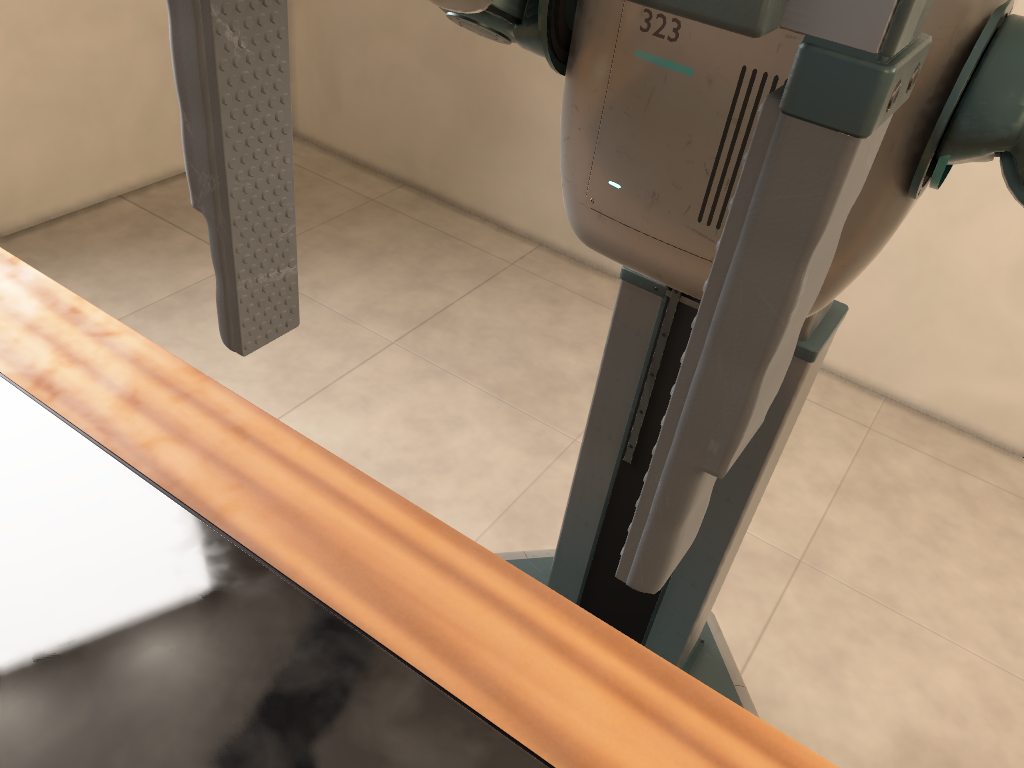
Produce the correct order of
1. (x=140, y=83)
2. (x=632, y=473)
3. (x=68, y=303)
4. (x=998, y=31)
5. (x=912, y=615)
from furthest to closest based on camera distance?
1. (x=140, y=83)
2. (x=912, y=615)
3. (x=632, y=473)
4. (x=68, y=303)
5. (x=998, y=31)

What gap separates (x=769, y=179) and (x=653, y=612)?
3.811 ft

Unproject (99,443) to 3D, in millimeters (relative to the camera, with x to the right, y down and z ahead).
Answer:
(-329, 48, 674)

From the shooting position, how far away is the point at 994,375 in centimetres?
225.1

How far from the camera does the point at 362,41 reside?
291.8 cm

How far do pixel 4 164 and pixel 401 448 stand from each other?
1.49 meters

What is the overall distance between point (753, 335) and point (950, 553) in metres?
2.13

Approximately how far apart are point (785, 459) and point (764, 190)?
85.05 inches

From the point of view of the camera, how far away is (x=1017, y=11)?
1.85m

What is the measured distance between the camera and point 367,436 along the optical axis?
6.741 feet

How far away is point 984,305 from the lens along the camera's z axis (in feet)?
7.16

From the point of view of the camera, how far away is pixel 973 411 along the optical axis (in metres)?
2.33

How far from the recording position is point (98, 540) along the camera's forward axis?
0.57 metres

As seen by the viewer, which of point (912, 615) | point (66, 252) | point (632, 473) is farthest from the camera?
point (66, 252)

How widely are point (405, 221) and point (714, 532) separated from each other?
2.06 m

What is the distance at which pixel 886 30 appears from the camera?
11.9 centimetres

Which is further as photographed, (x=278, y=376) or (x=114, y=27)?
(x=114, y=27)

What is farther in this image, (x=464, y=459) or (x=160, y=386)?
(x=464, y=459)

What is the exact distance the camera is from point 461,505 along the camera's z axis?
191.8cm

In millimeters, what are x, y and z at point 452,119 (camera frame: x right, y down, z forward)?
(-202, -896, 2859)

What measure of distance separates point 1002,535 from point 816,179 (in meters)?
2.28

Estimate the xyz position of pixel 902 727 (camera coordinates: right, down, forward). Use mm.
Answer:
(747, 657, 1616)

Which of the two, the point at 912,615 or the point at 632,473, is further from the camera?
the point at 912,615
